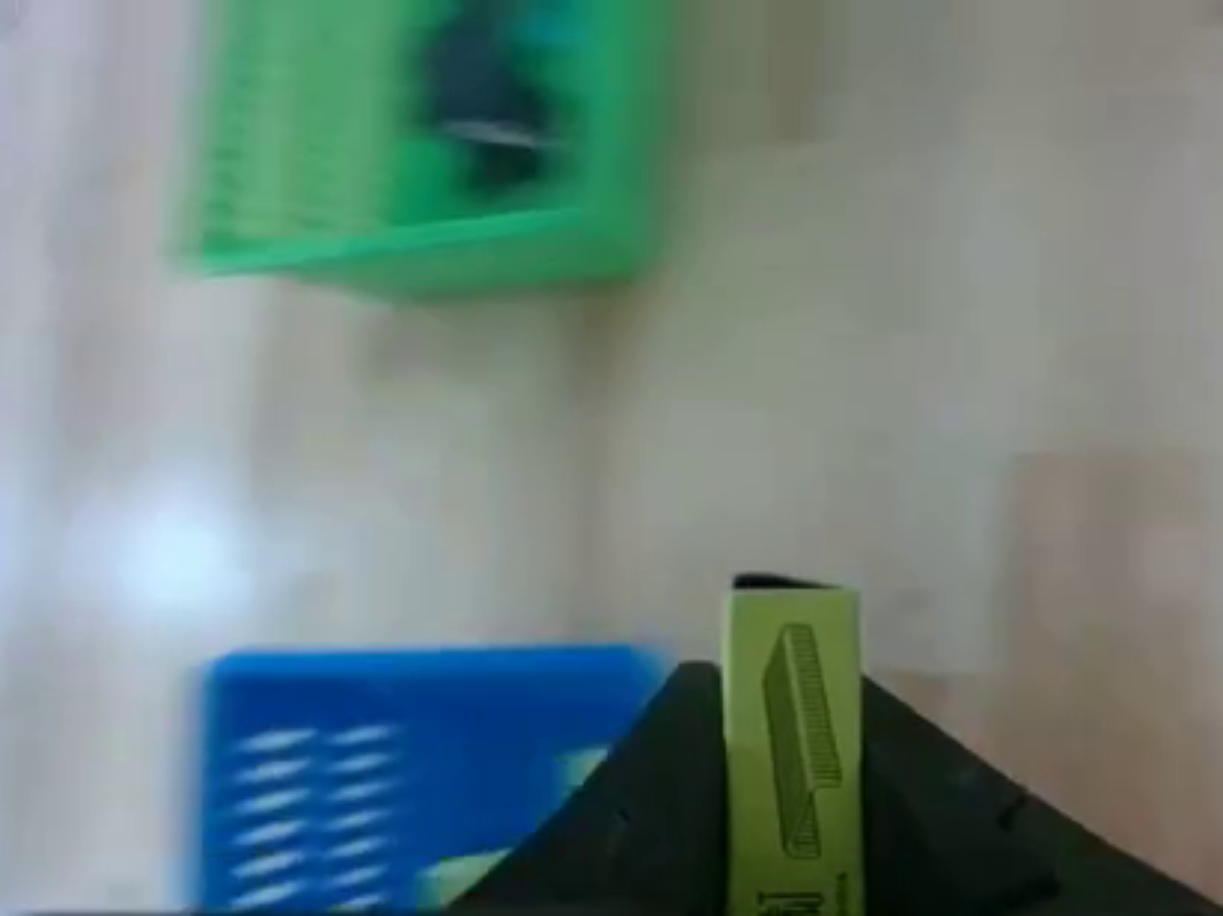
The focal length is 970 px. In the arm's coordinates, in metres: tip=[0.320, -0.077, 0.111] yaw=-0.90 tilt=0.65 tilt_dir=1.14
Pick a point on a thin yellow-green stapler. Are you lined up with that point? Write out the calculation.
Thin yellow-green stapler: at (793, 807)
Where the gripper would land if lowered vertically: (918, 737)
Error right in the picture ≈ 0.008 m, after correcting for the viewing angle (in raw pixels, the point is left of the landing spot)
Error up in the picture ≈ -0.010 m
Picture right, in the arm's axes = (cos(yaw), sin(yaw)) = (cos(-0.90), sin(-0.90)) = (0.622, -0.783)
Picture up, in the arm's axes = (-sin(yaw), cos(yaw)) = (0.783, 0.622)
Move = error right × picture right + error up × picture up = 0.008 × (0.622, -0.783) + (-0.010) × (0.783, 0.622) = (-0.003, -0.012) m
Goal = tip + move = (0.320, -0.077) + (-0.003, -0.012) = (0.317, -0.089) m
Distance to move = √((-0.003)² + (-0.012)²) = 0.012 m
Lined up (within 0.02 m)? 0.012 < 0.02, so yes
